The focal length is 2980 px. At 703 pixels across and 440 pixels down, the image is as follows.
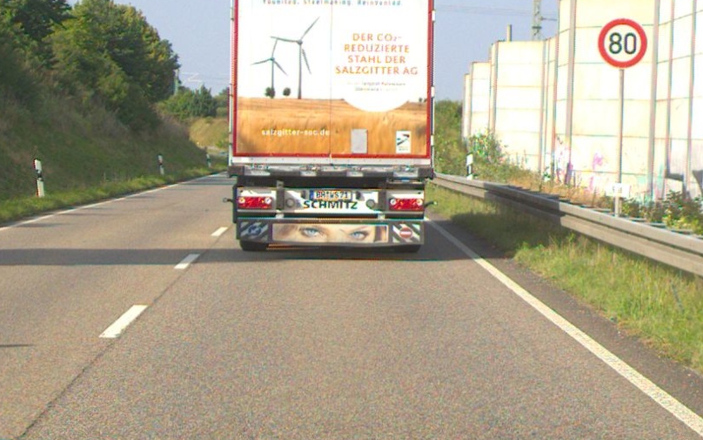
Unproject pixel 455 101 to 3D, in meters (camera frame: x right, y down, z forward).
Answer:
(1.25, -1.41, 35.77)

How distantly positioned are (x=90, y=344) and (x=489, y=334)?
345 centimetres

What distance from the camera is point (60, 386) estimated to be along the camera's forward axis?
59.3ft

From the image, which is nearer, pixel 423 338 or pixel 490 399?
pixel 490 399

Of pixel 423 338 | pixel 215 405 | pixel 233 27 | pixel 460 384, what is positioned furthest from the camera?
pixel 233 27

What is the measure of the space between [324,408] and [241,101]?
19408mm

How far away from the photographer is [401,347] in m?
21.7

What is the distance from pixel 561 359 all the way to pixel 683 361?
0.86m

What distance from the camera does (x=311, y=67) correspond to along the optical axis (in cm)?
3605

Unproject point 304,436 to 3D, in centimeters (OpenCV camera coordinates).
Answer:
(-24, 110, 1532)

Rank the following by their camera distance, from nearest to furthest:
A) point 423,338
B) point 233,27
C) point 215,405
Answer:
1. point 215,405
2. point 423,338
3. point 233,27

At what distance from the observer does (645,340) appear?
22661mm

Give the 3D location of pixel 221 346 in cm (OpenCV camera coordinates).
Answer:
(-95, 91, 2169)

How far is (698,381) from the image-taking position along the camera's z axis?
61.8 feet

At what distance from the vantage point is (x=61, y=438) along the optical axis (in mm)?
15031

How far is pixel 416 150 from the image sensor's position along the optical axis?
119 ft

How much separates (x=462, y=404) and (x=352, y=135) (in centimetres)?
1914

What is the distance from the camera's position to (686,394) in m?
17.9

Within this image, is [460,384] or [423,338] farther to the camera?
[423,338]

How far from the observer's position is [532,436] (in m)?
15.4

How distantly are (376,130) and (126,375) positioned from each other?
17.2 metres

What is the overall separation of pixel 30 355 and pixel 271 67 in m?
15.9
